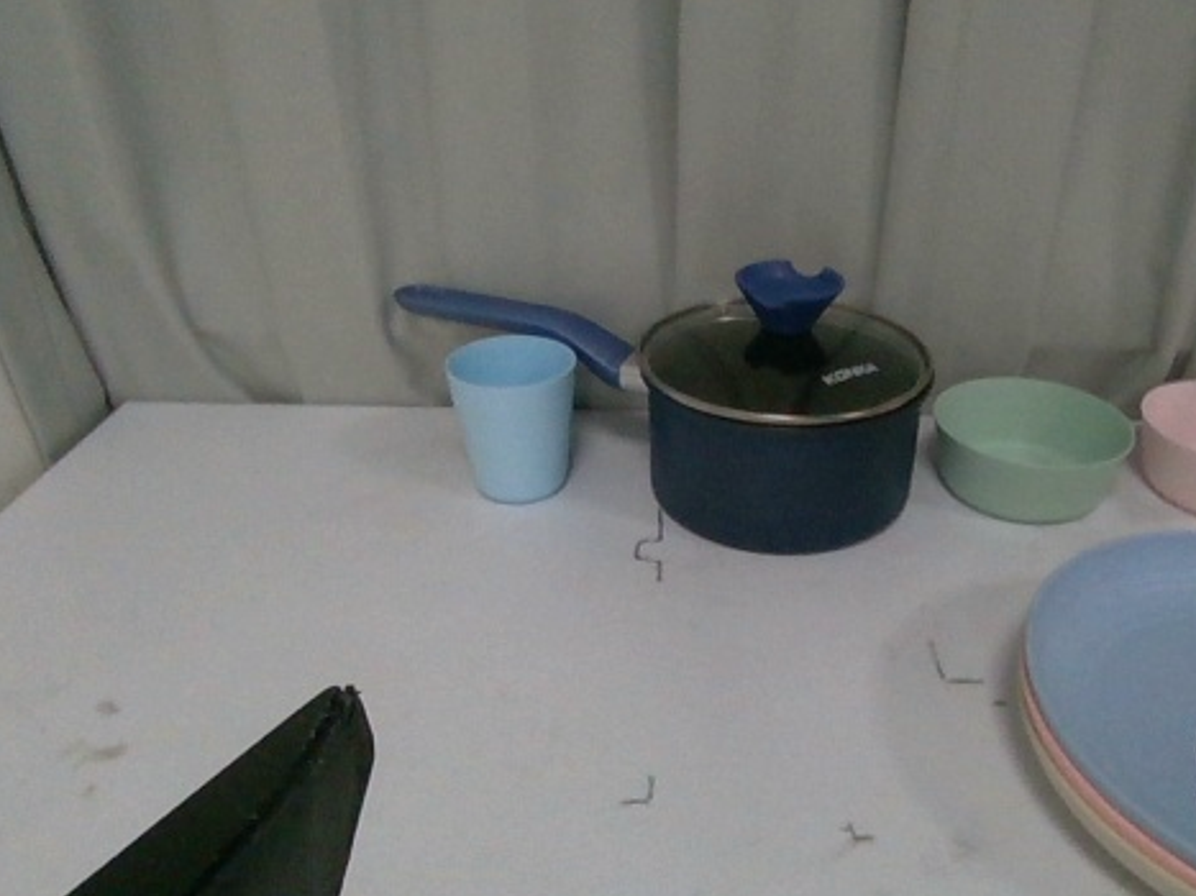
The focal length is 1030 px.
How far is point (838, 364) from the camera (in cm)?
56.5
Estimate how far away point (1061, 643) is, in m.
0.468
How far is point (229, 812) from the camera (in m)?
0.079
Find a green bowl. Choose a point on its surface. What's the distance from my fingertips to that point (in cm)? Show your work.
Where the fingertips would meet: at (759, 698), depth: about 10.2 cm
Green bowl: at (1015, 467), depth: about 58.2 cm
Forward = object depth - fingertip depth = 58.2 - 10.2 = 48.0 cm
Right of the fingertips: about 18.8 cm
Down from the fingertips: about -3.0 cm
Straight-line distance = sqrt(forward^2 + right^2 + down^2) = sqrt(48.0^2 + 18.8^2 + (-3.0)^2) = 51.6 cm
